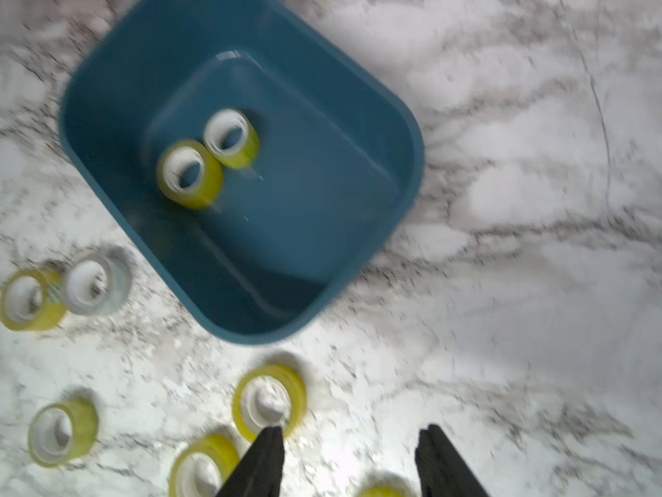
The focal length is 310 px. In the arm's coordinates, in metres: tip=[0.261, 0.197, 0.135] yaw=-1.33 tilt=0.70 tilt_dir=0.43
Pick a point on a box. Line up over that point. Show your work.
Box: pixel (282, 308)
Spot straight below the gripper: (380, 391)
Error right in the picture ~ -0.073 m
Error up in the picture ~ 0.054 m
Picture right, in the arm's axes = (cos(yaw), sin(yaw)) = (cos(-1.33), sin(-1.33)) = (0.238, -0.971)
Picture up, in the arm's axes = (-sin(yaw), cos(yaw)) = (0.971, 0.238)
Move = error right * picture right + error up * picture up = -0.073 * (0.238, -0.971) + 0.054 * (0.971, 0.238) = (0.035, 0.084) m
New position = tip + move = (0.261, 0.197) + (0.035, 0.084) = (0.296, 0.281) m
Length of the move = sqrt(0.035**2 + 0.084**2) = 0.091 m
Lined up to begin with (within 0.02 m)? 0.091 >= 0.02, so no
